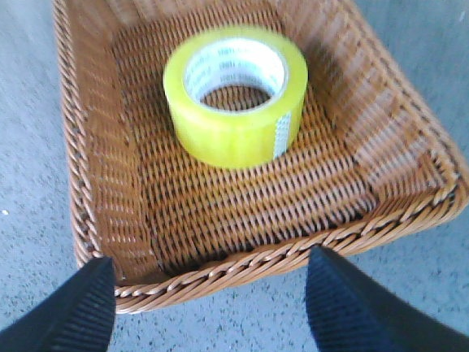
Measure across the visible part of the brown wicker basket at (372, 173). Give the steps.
Physical span ≈ 24.8 cm
Opposite edges: (68, 158), (441, 126)
Span in the image = √((441 − 68)² + (158 − 126)²) = 374 px
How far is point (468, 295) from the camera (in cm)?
26.8
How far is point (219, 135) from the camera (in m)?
0.288
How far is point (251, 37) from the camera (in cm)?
32.8
